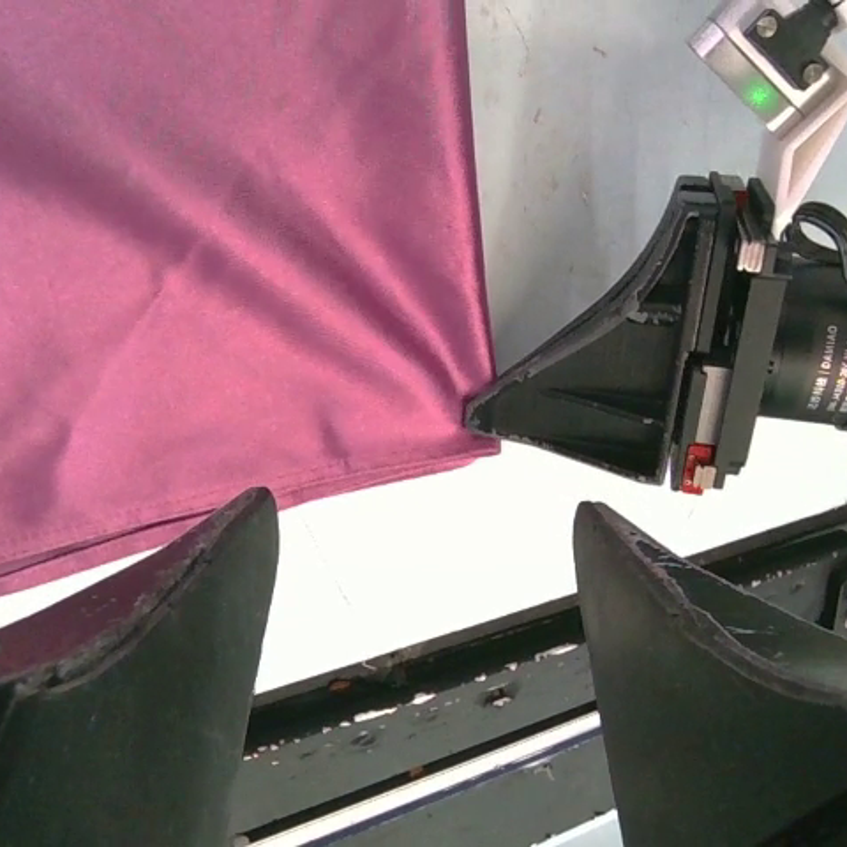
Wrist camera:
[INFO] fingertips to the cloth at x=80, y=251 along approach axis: 4.4 in.
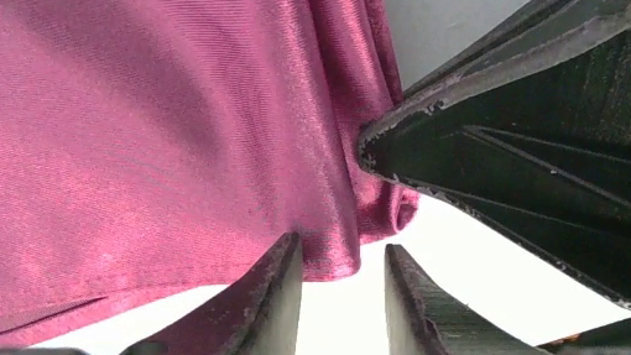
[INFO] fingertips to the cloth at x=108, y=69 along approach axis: 0.9 in.
